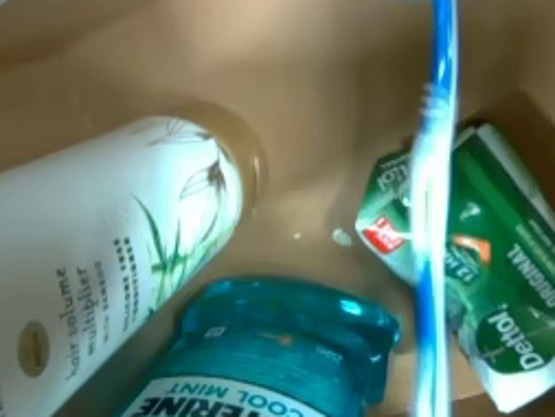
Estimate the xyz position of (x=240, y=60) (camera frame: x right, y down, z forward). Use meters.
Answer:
(-0.012, -0.050, 0.252)

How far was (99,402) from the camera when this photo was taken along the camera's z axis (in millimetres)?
222

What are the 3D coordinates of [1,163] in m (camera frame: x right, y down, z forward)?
(-0.086, -0.013, 0.238)

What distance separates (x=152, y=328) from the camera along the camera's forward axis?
0.268 meters

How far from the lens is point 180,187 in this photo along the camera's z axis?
8.01 inches

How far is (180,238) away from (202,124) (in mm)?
51

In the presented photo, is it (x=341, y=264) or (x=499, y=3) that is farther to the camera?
(x=341, y=264)

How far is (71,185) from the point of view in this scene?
0.172 m

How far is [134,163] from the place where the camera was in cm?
19.2

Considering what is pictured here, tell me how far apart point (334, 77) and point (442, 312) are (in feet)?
0.285

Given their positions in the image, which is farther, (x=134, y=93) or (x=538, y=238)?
(x=134, y=93)

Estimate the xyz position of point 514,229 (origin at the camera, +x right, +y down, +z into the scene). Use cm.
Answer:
(7.1, 0.6, 20.7)

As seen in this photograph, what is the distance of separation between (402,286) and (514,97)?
0.079 metres

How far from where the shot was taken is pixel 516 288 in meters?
0.211

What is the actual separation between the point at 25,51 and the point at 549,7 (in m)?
0.164

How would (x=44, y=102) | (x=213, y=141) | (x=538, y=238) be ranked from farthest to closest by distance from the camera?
1. (x=44, y=102)
2. (x=213, y=141)
3. (x=538, y=238)

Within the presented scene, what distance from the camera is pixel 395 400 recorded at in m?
0.276

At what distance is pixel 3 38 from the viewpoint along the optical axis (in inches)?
8.15

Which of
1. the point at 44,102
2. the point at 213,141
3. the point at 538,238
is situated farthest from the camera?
the point at 44,102

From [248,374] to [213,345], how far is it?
0.84 inches

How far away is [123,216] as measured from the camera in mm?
179

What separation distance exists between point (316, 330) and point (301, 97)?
8.0 cm

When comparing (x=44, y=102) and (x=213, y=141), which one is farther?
(x=44, y=102)
